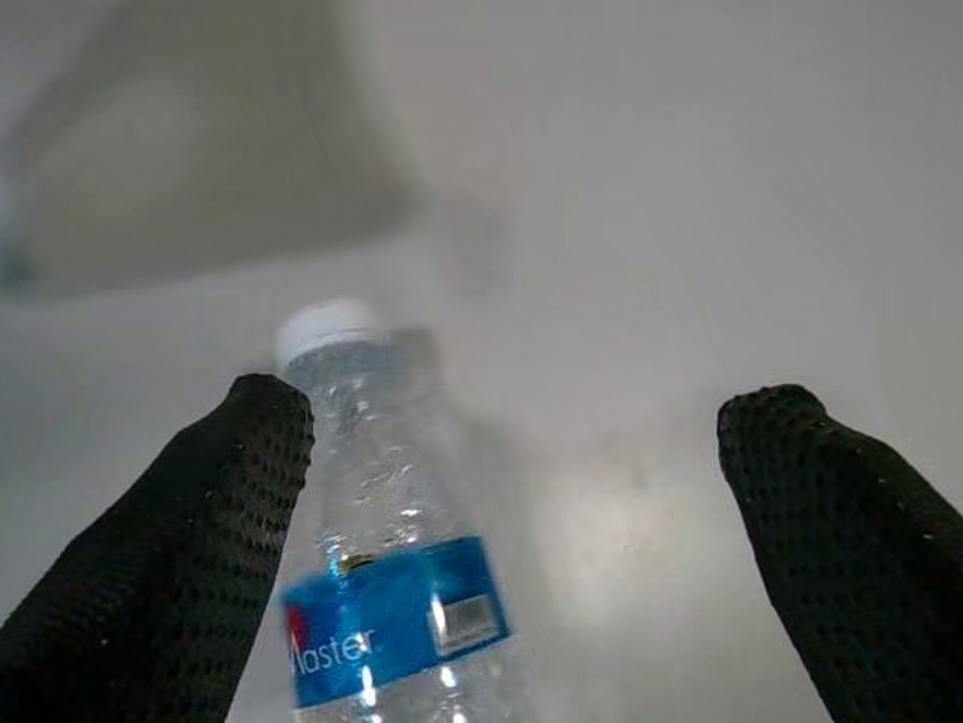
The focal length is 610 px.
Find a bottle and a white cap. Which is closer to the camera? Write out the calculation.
Bottle: pixel (399, 631), depth ≈ 13.7 cm
White cap: pixel (342, 320), depth ≈ 16.4 cm
Compare the depths: 13.7 < 16.4
Closer to the camera: bottle
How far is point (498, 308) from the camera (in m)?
0.200
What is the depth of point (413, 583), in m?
0.141
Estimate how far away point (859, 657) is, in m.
0.067
